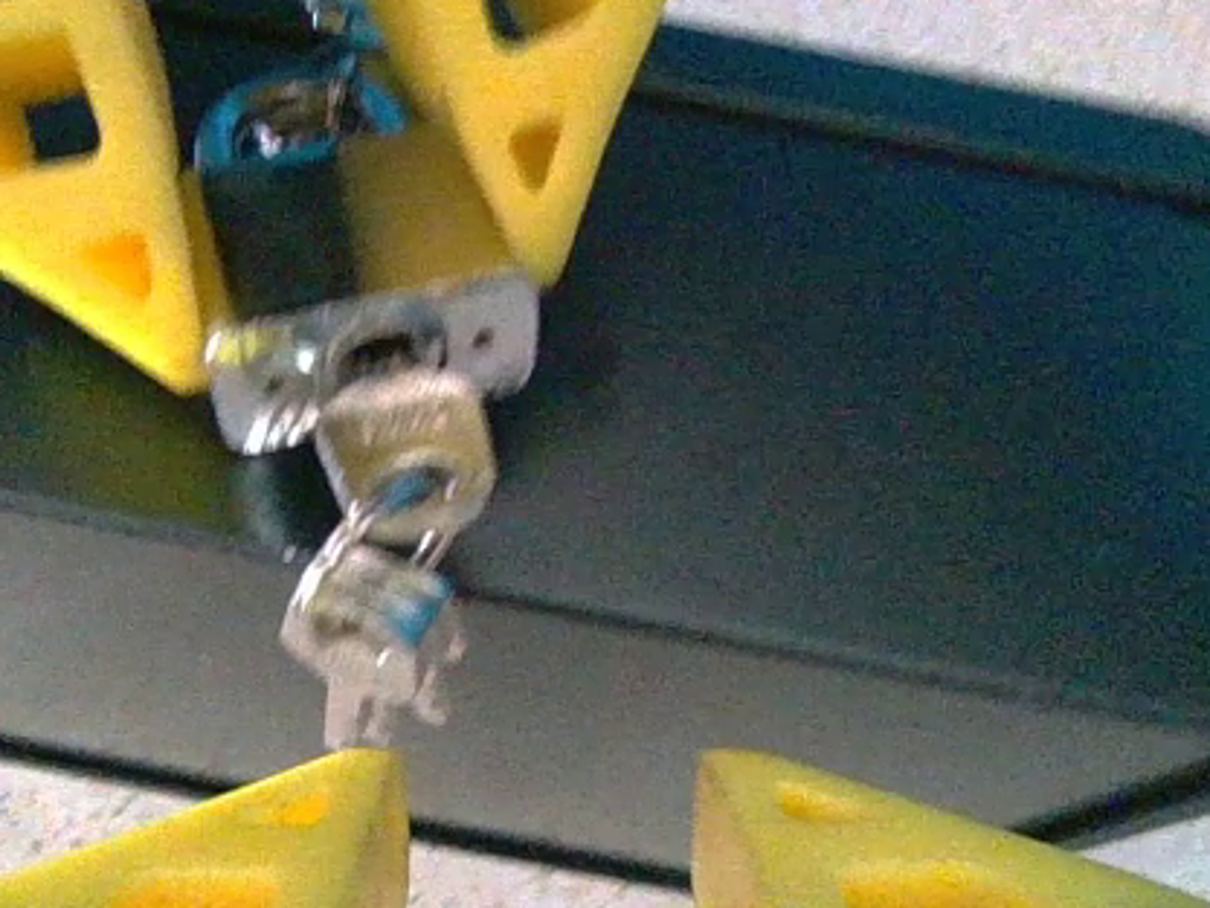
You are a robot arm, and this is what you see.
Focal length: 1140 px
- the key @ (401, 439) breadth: 0.016 metres
